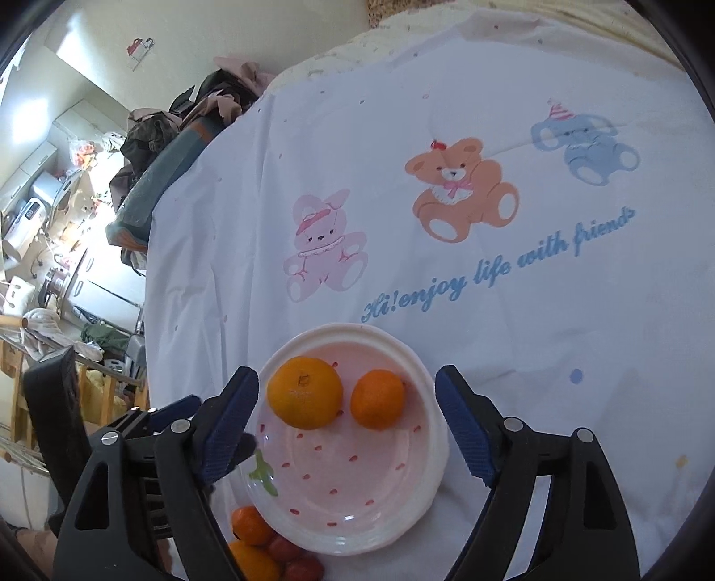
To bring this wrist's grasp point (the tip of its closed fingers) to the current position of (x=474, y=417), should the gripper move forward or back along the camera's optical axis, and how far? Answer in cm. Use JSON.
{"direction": "back", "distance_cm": 5.4}

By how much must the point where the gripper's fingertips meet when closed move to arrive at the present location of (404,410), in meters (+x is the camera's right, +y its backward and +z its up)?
(0.042, -0.060, -0.047)

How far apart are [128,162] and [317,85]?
69.3 centimetres

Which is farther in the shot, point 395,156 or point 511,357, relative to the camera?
point 395,156

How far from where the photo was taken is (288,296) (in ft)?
1.021

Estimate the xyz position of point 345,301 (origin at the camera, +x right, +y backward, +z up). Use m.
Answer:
(-0.001, -0.269, -0.004)

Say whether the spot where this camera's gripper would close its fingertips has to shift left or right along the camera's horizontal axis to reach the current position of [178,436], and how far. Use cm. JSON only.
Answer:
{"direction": "left", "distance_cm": 5.2}

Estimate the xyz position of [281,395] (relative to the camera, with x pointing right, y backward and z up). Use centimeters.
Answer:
(-5.1, -20.5, -7.8)

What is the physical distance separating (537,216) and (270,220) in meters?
0.338

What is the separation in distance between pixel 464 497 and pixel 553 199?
24.6cm

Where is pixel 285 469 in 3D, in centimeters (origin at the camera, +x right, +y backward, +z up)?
(-5.8, -22.1, -16.4)

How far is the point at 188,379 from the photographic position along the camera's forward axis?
32.1 cm

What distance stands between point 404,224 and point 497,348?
148 millimetres

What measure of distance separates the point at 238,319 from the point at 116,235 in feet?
1.155

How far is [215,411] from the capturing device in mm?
79

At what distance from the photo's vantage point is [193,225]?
45.7 cm

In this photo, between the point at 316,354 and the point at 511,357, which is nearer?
the point at 511,357

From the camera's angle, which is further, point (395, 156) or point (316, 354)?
point (395, 156)

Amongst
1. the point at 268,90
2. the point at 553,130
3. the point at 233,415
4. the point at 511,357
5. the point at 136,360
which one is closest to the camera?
the point at 233,415

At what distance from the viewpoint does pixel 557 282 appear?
16.0 centimetres

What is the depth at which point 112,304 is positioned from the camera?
68.92 inches

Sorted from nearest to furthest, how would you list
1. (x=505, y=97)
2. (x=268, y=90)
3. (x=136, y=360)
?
(x=505, y=97)
(x=268, y=90)
(x=136, y=360)

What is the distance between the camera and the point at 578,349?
0.442ft

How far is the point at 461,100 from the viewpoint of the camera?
11.10 inches

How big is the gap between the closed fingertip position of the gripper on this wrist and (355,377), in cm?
10.4

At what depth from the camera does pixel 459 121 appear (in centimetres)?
27.0

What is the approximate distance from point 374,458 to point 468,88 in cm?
46.8
